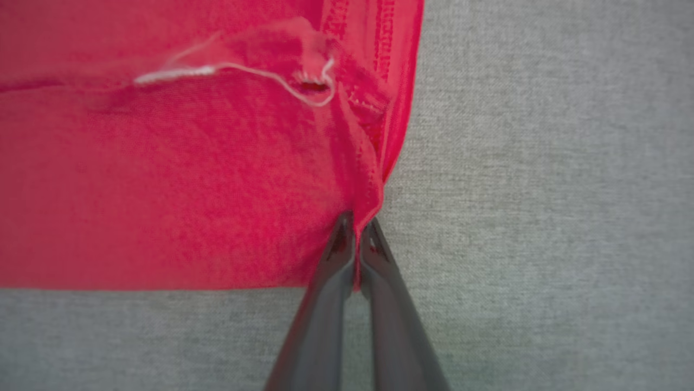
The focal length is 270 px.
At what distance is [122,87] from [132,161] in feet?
0.08

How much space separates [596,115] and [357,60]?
0.308 ft

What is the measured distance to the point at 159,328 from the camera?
9.8cm

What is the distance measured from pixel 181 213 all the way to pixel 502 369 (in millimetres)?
133

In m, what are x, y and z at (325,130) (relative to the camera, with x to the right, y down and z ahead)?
(-0.007, -0.022, 0.091)

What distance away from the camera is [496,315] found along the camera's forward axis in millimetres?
97

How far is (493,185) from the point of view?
9.7 cm

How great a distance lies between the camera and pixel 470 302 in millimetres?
97

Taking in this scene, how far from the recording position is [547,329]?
0.10m

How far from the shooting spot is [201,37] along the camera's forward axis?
0.09 meters

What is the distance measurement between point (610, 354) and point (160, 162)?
0.19 meters

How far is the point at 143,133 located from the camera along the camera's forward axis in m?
0.09

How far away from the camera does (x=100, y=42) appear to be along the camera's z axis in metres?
0.09

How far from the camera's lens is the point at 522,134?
0.10 meters

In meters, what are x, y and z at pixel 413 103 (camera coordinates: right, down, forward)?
(0.025, -0.033, 0.096)

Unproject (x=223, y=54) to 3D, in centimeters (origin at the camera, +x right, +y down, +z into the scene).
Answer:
(-4.1, -4.7, 8.9)

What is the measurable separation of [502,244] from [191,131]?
0.392ft

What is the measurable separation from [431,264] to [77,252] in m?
0.13
